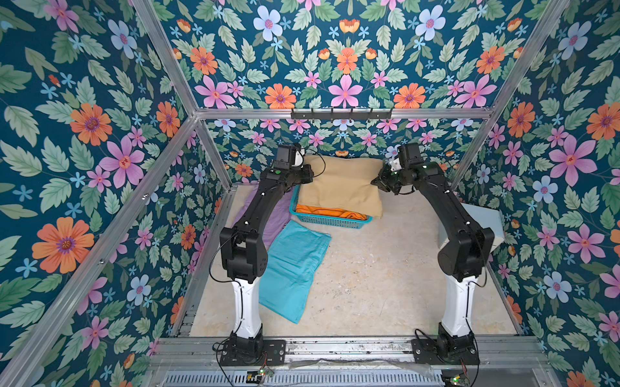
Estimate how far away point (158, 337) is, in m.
0.779
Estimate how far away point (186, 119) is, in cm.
92.2
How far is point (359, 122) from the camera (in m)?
1.007
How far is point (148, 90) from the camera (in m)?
0.737
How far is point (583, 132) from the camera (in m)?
0.634
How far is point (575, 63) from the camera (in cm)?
65.8
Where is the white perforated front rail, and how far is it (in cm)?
(315, 378), 71.3 cm
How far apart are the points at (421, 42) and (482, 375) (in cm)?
106.8
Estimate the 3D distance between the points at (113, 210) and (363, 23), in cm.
89.2
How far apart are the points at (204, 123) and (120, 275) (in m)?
0.641
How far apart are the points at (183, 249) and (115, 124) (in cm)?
48.5
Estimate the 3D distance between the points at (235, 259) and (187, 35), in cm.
73.3
